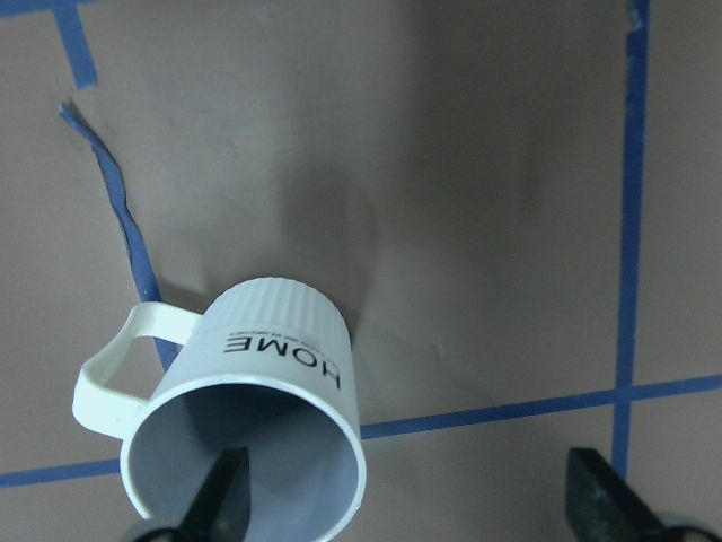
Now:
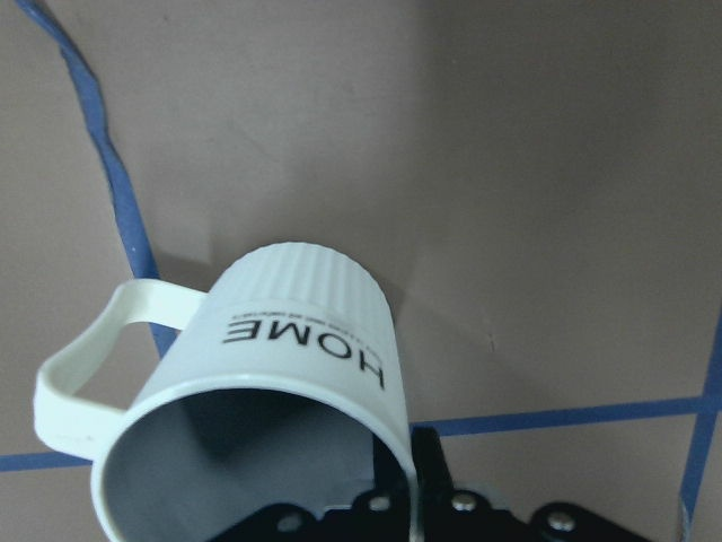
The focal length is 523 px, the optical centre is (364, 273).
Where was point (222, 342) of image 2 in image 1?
[223, 352]
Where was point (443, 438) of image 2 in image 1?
[399, 435]
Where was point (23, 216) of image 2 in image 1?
[59, 270]
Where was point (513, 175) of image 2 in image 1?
[439, 223]
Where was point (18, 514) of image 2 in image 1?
[47, 523]
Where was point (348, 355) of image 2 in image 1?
[314, 364]
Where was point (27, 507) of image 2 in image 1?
[55, 516]
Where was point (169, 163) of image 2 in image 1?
[174, 225]
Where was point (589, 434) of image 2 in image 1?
[523, 427]
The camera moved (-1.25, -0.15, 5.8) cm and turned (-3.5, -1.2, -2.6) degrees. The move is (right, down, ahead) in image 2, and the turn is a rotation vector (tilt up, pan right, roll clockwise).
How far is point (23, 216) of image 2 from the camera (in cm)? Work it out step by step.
In image 1: (59, 270)
Lens distortion: small
With the camera's turn undone = (59, 270) rotated by (3.5, 1.2, 2.6) degrees = (74, 225)
Parallax in x = 74 − 23 = 51 px
Pixels from centre = 74 − 364 = -290 px
Depth = (focal length × move right − pixels from centre × move ahead) ÷ parallax = (523 × (-1.25) − (-290) × 5.8) ÷ 51 = (-653.75 − (-1682)) ÷ 51 = 1028.25 ÷ 51 = 20.2 cm
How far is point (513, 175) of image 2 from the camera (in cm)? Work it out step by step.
In image 1: (439, 223)
Lens distortion: small
With the camera's turn undone = (439, 223) rotated by (3.5, 1.2, 2.6) degrees = (454, 194)
Parallax in x = 454 − 513 = -59 px
Pixels from centre = 454 − 364 = 90 px
Depth = (focal length × move right − pixels from centre × move ahead) ÷ parallax = (523 × (-1.25) − 90 × 5.8) ÷ (-59) = (-653.75 − 522) ÷ (-59) = -1175.75 ÷ (-59) = 19.9 cm
